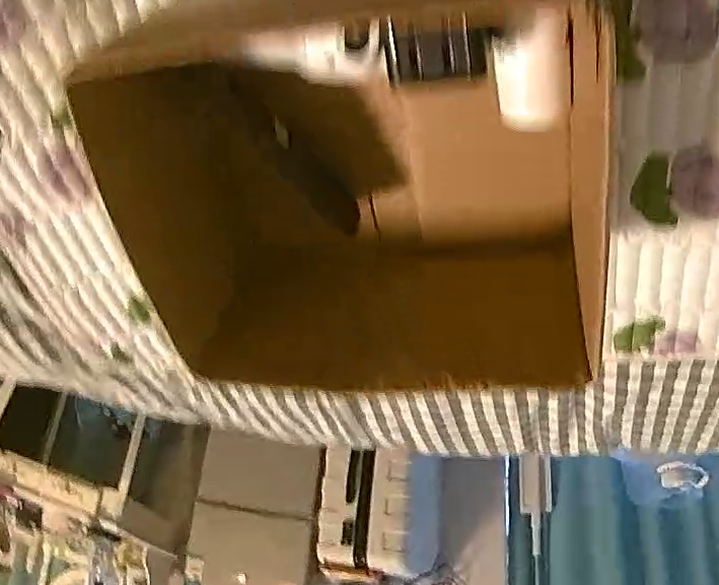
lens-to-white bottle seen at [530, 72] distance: 25.5 cm.
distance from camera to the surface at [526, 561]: 197.4 cm.
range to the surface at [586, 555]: 193.8 cm.
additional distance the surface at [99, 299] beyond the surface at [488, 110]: 14.6 cm.
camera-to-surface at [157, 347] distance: 50.1 cm.
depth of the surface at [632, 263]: 35.6 cm.
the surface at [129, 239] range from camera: 28.9 cm.
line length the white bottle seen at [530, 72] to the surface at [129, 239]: 20.5 cm.
